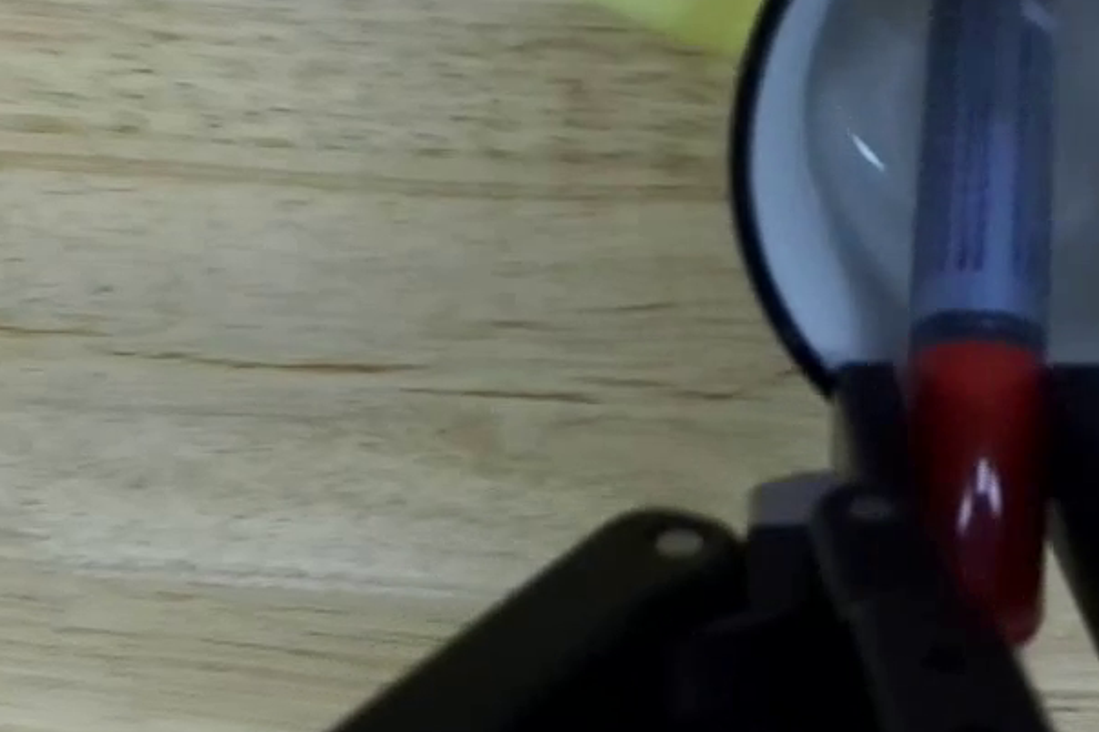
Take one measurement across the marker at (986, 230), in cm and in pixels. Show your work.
True size ≈ 1.7 cm
Opposite edges: (913, 228), (1048, 232)
Size in the image = √((1048 − 913)² + (232 − 228)²) = 135 px
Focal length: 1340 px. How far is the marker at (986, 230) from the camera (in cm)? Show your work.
Distance = focal length × true size ÷ size in the image = 1340 × 1.7 ÷ 135 = 16.9 cm
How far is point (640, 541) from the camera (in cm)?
11.9
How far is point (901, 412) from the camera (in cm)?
15.2
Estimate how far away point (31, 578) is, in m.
0.30
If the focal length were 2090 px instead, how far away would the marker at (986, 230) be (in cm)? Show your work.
Distance = focal length × true size ÷ size in the image = 2090 × 1.7 ÷ 135 = 26.3 cm
